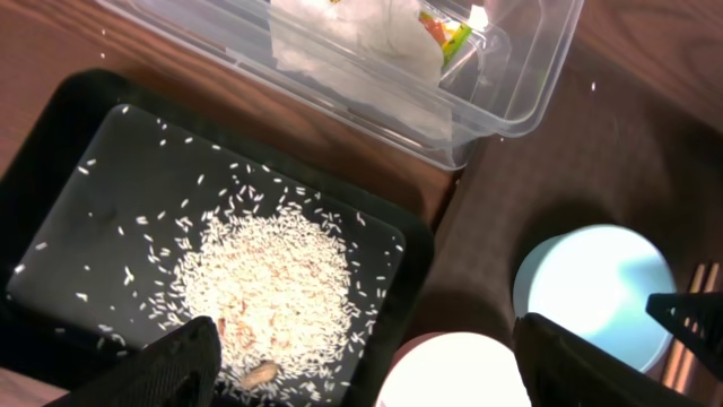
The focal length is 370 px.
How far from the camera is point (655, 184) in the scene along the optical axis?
0.350m

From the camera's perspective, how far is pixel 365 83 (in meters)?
0.257

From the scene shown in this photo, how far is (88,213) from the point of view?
26.2cm

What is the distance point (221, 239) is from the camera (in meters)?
0.276

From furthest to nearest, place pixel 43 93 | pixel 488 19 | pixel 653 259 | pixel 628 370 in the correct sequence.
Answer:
1. pixel 488 19
2. pixel 653 259
3. pixel 43 93
4. pixel 628 370

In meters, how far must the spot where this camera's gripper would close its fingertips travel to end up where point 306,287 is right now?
0.196

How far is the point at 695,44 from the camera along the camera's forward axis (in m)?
0.379

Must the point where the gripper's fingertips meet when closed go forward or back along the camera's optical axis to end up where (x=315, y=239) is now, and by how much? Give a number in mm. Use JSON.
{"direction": "forward", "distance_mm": 193}

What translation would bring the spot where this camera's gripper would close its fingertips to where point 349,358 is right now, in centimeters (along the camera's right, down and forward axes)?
(-1.0, 8.6, 19.0)

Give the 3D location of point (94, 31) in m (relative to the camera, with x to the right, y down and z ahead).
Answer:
(-0.205, -0.132, 0.275)

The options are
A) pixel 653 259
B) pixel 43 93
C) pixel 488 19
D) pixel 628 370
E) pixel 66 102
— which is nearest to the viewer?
pixel 628 370

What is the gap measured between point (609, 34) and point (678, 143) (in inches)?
5.01

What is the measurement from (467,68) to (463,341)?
223mm

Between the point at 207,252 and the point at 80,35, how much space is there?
19.0 centimetres

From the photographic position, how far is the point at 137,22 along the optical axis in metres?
0.280

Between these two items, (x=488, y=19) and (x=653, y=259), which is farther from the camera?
(x=488, y=19)

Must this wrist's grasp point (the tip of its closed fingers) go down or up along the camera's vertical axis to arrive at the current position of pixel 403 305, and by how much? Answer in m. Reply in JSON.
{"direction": "down", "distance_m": 0.043}

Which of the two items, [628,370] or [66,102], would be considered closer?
[628,370]

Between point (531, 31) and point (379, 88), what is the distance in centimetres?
12.1

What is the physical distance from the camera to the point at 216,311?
10.62 inches

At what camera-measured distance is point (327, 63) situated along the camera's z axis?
0.255 m

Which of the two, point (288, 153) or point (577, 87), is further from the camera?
point (577, 87)

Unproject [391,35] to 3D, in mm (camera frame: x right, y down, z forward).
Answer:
(20, -125, 272)

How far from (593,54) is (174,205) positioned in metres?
0.395

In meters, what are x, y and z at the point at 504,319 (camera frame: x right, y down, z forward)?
(0.119, 0.097, 0.310)

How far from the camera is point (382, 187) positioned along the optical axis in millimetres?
305

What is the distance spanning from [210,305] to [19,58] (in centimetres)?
22.8
